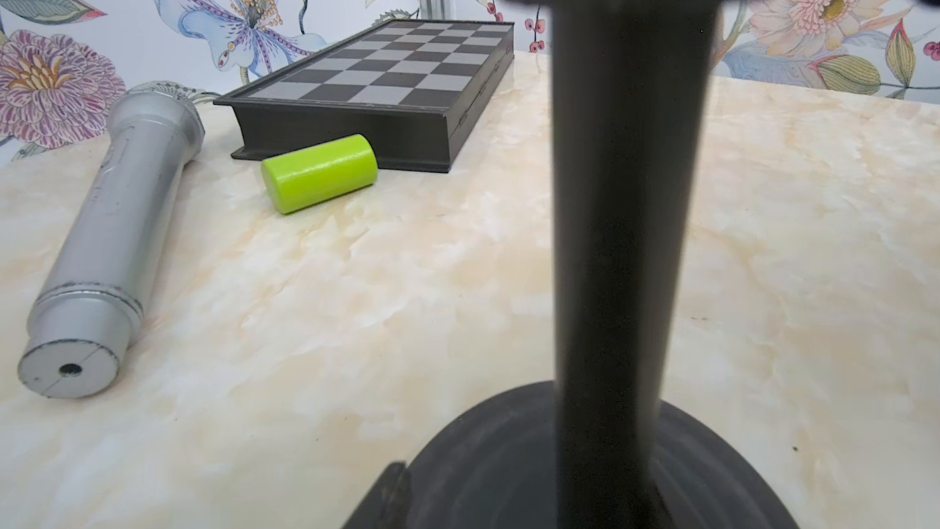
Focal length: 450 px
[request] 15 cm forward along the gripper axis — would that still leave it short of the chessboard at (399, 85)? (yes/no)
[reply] yes
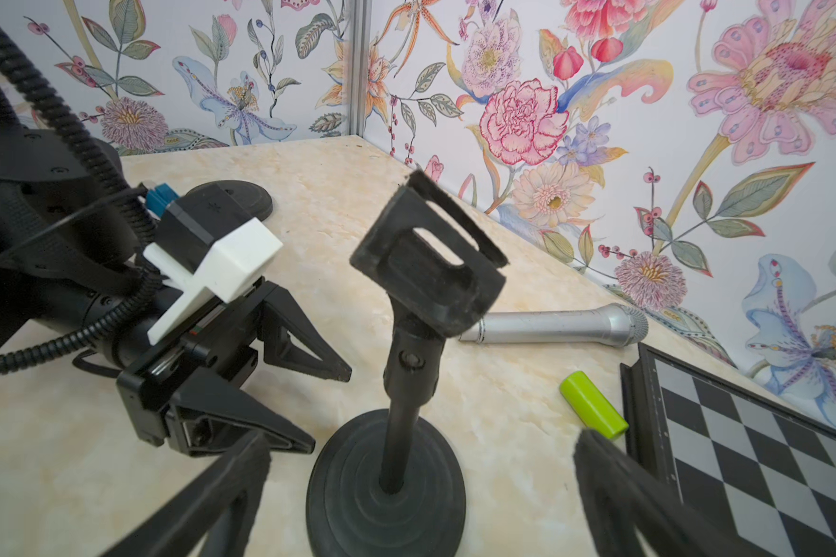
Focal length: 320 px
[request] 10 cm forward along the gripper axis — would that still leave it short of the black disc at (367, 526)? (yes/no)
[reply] no
